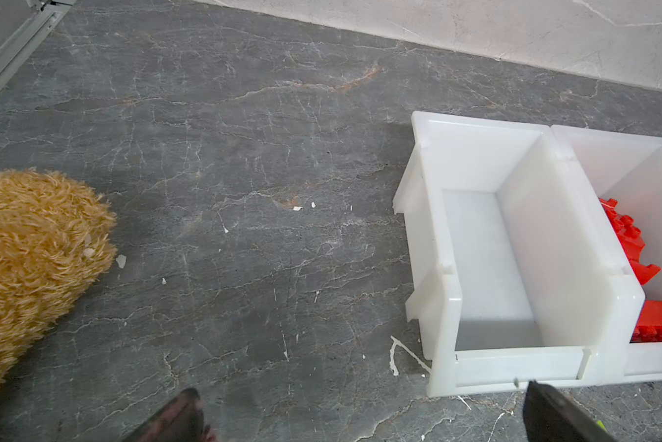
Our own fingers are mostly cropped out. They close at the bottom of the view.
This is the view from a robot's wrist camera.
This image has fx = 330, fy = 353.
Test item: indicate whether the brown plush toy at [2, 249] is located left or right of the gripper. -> left
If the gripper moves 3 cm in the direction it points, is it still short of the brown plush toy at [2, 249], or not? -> Yep
